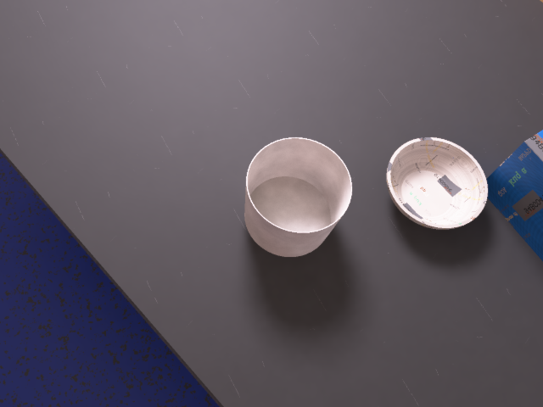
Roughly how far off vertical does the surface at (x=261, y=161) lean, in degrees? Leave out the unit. 3
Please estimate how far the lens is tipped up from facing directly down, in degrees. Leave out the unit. 25
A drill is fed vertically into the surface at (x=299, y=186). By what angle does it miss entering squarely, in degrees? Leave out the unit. 0
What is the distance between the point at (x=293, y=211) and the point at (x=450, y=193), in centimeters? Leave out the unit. 26.1
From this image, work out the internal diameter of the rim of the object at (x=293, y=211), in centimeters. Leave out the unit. 14.5
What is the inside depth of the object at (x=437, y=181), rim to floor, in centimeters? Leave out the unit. 4.4
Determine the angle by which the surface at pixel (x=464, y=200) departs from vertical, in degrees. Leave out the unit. 46
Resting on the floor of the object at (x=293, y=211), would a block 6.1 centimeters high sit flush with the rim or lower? Yes.
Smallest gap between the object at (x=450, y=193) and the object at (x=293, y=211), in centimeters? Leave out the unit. 8.2
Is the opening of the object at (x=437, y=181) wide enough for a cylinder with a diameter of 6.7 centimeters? Yes.
